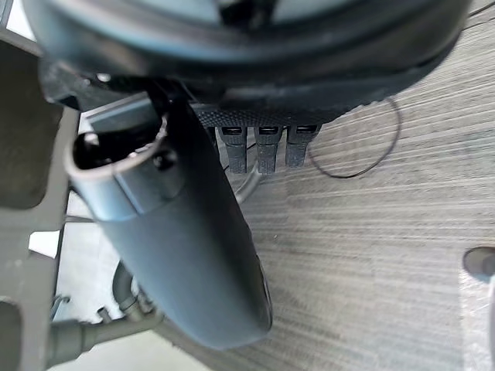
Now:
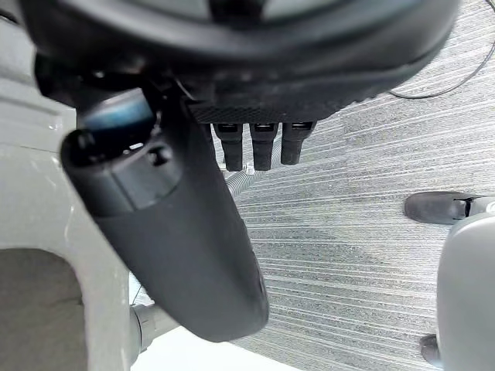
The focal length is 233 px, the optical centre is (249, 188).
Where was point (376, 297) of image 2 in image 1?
[298, 335]
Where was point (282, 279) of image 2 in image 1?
hidden
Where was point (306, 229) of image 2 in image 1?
hidden
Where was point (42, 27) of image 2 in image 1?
on the gripper
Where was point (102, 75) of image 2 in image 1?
on the gripper
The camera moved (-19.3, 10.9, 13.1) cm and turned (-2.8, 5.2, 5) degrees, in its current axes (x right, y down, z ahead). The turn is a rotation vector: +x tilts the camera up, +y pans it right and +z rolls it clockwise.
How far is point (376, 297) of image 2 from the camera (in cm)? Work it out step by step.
In image 1: (298, 335)
Lens distortion: small
With the camera's turn undone = (298, 335) rotated by (2.8, -5.2, -5) degrees = (287, 314)
Parallax in x = 287 − 376 = -89 px
Pixels from centre = 287 − 249 = 38 px
Depth = (focal length × move right − pixels from centre × move ahead) ÷ parallax = (233 × (-19.3) − 38 × 13.1) ÷ (-89) = (-4496.9 − 497.8) ÷ (-89) = -4994.7 ÷ (-89) = 56.1 cm
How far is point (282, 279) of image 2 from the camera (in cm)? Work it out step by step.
In image 1: hidden, so can't triangulate
Depth by eye ≈ 69.7 cm
